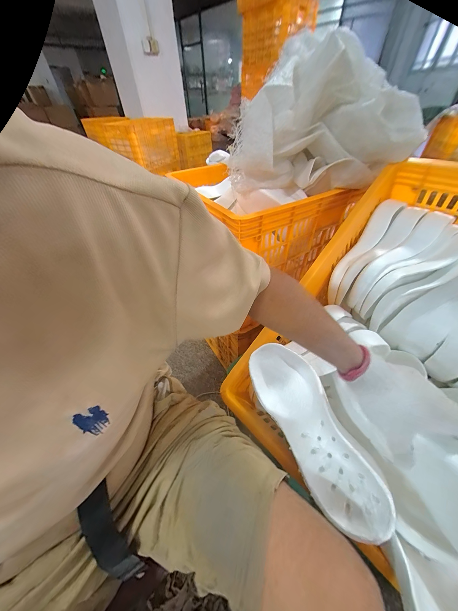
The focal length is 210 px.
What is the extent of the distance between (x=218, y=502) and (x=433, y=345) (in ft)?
1.533

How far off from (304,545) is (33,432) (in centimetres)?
28.8

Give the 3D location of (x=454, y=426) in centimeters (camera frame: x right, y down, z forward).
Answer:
(28.7, 15.4, 27.3)

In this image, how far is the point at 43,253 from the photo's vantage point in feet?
0.410

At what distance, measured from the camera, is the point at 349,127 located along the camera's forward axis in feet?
1.618

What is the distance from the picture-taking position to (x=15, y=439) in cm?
15.8

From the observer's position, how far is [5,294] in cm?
12.2

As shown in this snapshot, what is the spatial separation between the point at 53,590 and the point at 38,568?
1.11 inches

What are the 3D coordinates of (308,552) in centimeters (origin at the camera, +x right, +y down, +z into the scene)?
(8.4, 26.0, 22.6)

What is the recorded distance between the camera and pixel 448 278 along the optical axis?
437mm

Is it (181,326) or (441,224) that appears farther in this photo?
(441,224)

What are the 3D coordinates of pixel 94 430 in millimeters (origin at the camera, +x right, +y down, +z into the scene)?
(-128, 120, 206)

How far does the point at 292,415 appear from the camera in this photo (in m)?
0.397

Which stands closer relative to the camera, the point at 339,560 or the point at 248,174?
the point at 339,560

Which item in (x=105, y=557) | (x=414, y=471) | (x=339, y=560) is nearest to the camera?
(x=339, y=560)

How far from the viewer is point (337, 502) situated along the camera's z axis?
0.317m

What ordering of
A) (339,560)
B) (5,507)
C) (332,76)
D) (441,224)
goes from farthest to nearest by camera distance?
1. (441,224)
2. (332,76)
3. (339,560)
4. (5,507)

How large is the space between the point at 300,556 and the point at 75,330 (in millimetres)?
314

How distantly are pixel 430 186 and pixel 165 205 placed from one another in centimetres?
65.4

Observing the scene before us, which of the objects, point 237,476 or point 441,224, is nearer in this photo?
point 237,476

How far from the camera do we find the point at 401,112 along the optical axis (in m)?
0.480

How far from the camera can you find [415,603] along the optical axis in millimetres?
235

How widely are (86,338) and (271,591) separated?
0.999ft
